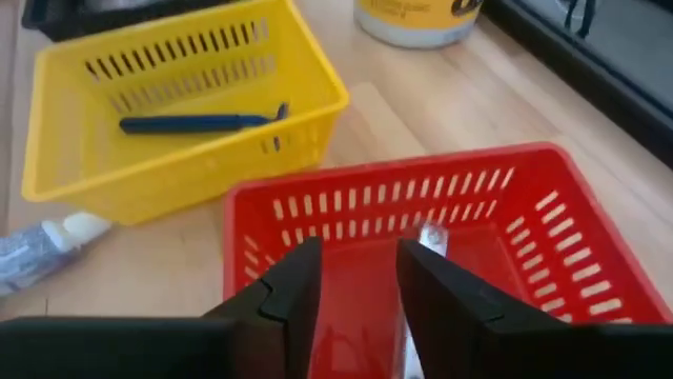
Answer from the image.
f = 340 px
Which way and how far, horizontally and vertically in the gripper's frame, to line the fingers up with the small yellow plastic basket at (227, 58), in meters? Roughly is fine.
Move the gripper 0.09 meters to the left and 0.06 meters up.

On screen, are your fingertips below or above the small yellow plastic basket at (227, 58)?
In the image, the fingertips are below the small yellow plastic basket at (227, 58).

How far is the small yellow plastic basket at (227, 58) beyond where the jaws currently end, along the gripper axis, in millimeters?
158 millimeters along the approach axis.

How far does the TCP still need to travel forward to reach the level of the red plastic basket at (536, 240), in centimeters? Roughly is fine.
Roughly 5 centimeters ahead of the tips.

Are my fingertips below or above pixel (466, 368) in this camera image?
The fingertips appear above pixel (466, 368) in the camera image.

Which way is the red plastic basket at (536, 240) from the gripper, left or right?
For the red plastic basket at (536, 240), it's right.

